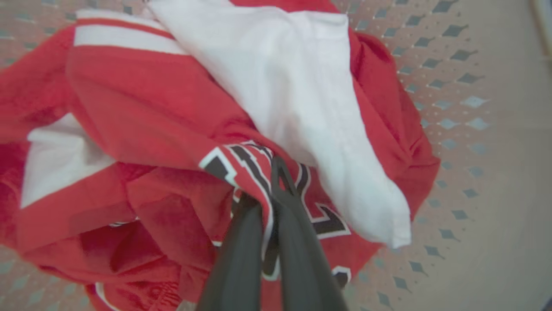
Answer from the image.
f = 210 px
(1) How much greater is the camera distance to pixel (x=377, y=272) than to pixel (x=511, y=166), in millimeters? Reply in plain English.
Solution: Pixel (x=377, y=272) sits 25 millimeters further back.
(2) Estimate depth: pixel (x=483, y=43). Answer in millimeters. Reply in plain English.
Solution: Approximately 86 millimeters.
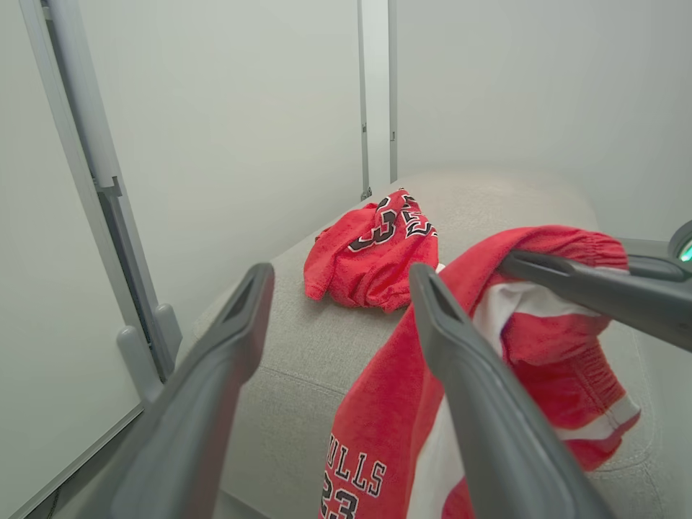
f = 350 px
(3) How much greater is the camera distance to pixel (x=615, y=218) than to pixel (x=404, y=241), in millimeters? Reply in plain English.
Solution: Pixel (x=615, y=218) sits 708 millimeters further back.
(4) Estimate depth: pixel (x=329, y=127). Answer in millimeters. Reply in plain English.
Solution: Approximately 1201 millimeters.
